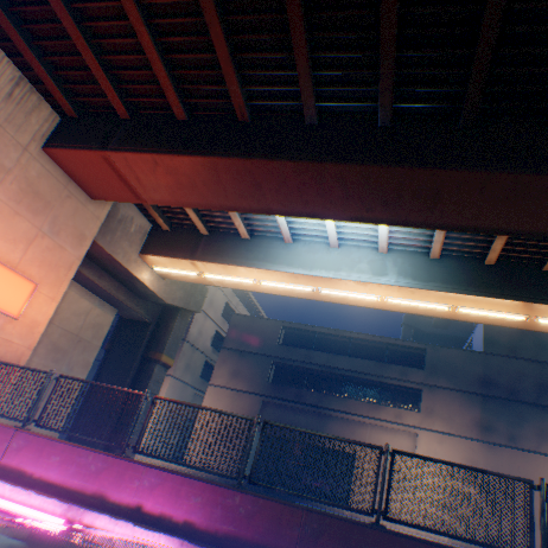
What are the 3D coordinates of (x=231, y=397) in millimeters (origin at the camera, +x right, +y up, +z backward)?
(-3021, -9383, -28494)

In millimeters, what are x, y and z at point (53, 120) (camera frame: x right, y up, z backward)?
(-6058, 4247, -11554)

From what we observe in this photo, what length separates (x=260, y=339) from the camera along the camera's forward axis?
3025 centimetres

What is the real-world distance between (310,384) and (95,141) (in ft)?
74.3

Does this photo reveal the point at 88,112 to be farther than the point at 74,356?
No

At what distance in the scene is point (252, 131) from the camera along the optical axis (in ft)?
31.8

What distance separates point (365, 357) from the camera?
2847 cm

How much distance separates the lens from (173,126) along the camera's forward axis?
10487 millimetres

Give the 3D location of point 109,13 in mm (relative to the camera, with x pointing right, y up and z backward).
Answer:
(-3555, 5719, -9138)

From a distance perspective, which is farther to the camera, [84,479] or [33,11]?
[33,11]

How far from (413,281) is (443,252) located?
1542 mm

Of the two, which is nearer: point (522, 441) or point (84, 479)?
point (84, 479)

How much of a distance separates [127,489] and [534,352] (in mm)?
27374

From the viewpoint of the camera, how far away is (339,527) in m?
5.74

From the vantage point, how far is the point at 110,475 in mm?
7095

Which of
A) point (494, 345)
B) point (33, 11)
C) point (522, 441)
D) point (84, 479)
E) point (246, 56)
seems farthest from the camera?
point (494, 345)

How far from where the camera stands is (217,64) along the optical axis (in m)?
9.28

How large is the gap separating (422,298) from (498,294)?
7.81 ft

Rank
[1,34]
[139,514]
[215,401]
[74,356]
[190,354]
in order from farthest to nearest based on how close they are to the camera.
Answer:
[190,354] > [215,401] > [74,356] > [1,34] > [139,514]

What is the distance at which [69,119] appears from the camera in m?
11.7

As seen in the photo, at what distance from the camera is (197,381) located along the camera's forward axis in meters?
34.0

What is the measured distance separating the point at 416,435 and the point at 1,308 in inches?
928

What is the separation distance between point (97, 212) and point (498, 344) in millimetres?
25971
